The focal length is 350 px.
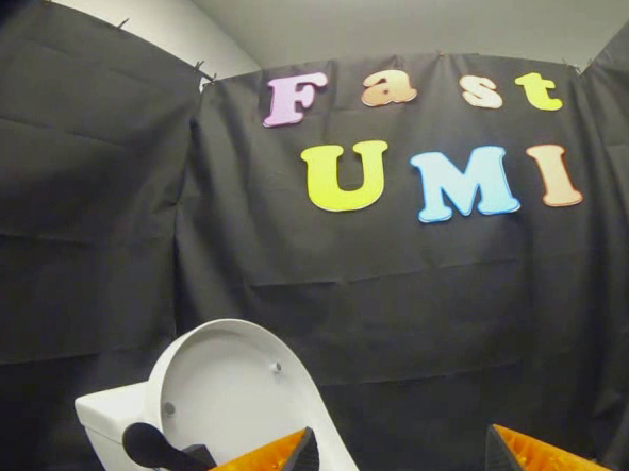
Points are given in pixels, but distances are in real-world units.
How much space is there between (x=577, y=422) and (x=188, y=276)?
5.025ft

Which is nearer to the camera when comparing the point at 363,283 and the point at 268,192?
the point at 363,283

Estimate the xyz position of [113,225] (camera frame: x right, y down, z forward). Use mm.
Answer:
(-689, -67, 1042)

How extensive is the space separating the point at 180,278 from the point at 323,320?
0.538 m

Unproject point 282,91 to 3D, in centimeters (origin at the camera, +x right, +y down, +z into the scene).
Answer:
(-19.3, -78.4, 154.4)

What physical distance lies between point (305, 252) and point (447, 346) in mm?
597

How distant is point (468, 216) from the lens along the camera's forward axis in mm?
1154

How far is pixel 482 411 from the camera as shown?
904 millimetres

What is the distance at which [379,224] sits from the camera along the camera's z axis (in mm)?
1206

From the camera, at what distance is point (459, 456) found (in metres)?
0.870

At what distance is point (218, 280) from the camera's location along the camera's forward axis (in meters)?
1.194

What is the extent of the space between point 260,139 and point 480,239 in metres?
0.985

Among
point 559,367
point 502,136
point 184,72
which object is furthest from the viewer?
point 184,72

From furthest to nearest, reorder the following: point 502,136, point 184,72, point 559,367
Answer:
1. point 184,72
2. point 502,136
3. point 559,367

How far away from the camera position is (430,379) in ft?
3.214

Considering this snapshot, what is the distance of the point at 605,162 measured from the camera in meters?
1.040

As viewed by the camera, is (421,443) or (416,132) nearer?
(421,443)

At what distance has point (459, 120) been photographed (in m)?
1.324

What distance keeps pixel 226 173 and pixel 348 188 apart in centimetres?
48.6

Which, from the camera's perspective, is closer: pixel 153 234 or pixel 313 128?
pixel 153 234

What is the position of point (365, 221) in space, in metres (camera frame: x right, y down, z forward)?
(0.177, -0.057, 1.220)

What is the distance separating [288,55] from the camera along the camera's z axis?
103.60 inches

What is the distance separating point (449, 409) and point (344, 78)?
1.678 metres
